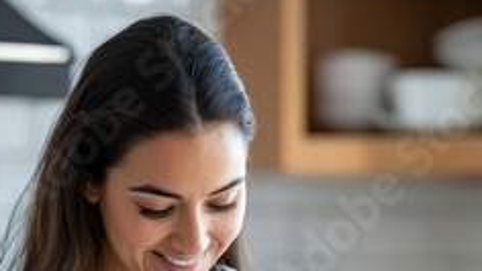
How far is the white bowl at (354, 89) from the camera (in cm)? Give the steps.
Edge pixels: (312, 70), (395, 70)
Real size ≈ 16.8 cm
Apparent size = 395 − 312 = 83 px
Focal length ≈ 1890 px
Distance from the camera = focal length × real size / apparent size = 1890 × 16.8 / 83 = 382.6 cm
